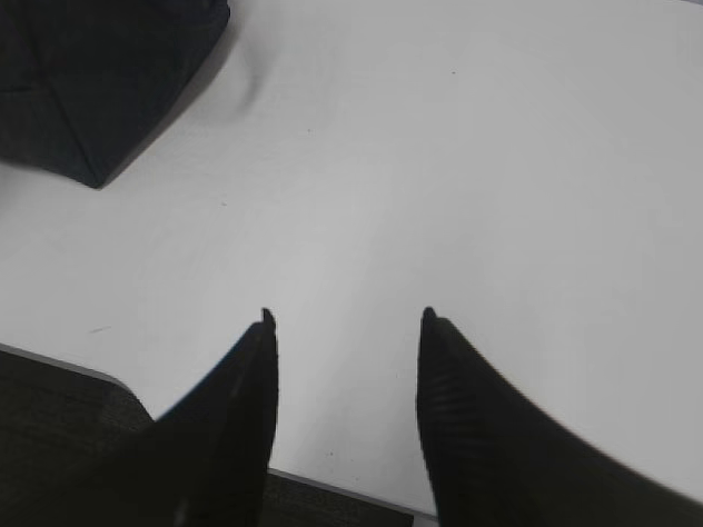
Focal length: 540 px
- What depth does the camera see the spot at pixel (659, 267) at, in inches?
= 16.2
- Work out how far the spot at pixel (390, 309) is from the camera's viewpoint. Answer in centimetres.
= 37.5
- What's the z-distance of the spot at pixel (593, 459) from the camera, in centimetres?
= 7.0
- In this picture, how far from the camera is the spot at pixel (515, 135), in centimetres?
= 47.5
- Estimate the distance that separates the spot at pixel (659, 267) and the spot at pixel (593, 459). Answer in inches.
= 15.6
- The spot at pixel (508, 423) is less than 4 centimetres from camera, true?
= no
